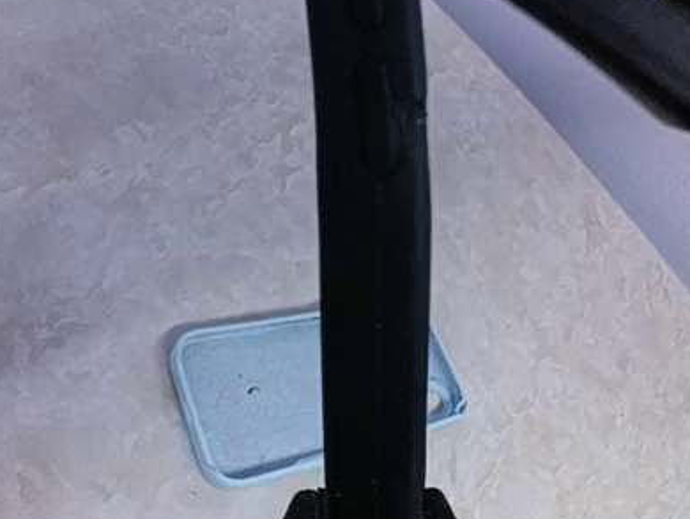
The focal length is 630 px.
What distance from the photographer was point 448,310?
1.246ft

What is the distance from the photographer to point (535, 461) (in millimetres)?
346

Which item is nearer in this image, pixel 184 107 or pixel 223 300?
pixel 223 300

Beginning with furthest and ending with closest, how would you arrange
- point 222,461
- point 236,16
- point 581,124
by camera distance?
point 581,124
point 236,16
point 222,461

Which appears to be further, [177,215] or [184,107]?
[184,107]

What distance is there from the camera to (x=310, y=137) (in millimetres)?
407

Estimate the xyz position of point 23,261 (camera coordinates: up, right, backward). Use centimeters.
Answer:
(-0.3, -15.1, -26.9)

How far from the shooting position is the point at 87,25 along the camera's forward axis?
14.35 inches

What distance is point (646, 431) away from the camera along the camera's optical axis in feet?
1.329

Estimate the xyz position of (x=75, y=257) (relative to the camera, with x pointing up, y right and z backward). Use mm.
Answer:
(-1, -130, -284)

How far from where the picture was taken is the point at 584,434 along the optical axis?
0.376 metres

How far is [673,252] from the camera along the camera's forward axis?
62.4cm

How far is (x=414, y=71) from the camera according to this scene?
0.059m

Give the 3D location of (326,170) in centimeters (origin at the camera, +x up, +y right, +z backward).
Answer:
(0.9, -0.2, -6.1)

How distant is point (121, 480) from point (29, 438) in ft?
0.138

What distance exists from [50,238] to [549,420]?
0.997 ft

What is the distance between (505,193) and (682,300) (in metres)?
0.218

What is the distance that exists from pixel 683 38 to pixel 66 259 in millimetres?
273

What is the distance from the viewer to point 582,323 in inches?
17.13

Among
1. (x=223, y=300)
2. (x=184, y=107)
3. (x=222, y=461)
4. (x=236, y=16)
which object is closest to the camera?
(x=222, y=461)

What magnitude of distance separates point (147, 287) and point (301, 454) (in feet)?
0.354

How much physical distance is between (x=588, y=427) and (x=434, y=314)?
0.434ft
